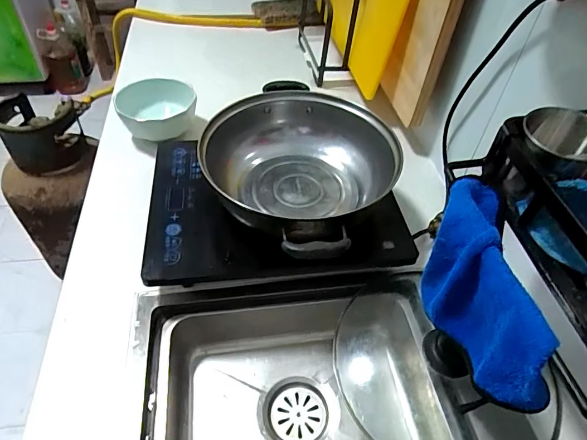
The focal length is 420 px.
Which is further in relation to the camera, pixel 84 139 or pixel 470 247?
pixel 84 139

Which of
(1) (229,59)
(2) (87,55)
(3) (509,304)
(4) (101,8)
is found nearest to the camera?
(3) (509,304)

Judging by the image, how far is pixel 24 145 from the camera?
1.122 m

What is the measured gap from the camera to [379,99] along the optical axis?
83.6 cm

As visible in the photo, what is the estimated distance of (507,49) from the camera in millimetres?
551

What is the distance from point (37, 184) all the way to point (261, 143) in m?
0.772

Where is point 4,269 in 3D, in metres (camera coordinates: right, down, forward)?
(-1.041, 0.180, 1.500)

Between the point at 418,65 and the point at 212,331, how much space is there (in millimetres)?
549

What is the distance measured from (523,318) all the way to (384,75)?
0.615m

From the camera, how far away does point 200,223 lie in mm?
559

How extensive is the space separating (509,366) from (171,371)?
427mm

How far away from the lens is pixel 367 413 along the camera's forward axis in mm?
586

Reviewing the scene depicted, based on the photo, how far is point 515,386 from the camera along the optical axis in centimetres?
31.0

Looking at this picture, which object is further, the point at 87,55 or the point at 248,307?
the point at 87,55

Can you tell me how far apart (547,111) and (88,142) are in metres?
1.220

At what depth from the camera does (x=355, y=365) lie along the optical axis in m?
0.637

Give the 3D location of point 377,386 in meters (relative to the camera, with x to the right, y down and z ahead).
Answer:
(0.119, 0.238, 0.593)

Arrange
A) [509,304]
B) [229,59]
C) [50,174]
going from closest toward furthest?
[509,304] → [50,174] → [229,59]

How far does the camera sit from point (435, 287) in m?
0.395

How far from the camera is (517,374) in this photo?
1.005ft

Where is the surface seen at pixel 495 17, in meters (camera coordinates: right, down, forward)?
(0.302, -0.302, 0.622)

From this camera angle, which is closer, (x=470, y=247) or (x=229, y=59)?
(x=470, y=247)

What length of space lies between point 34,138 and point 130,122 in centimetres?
58.5
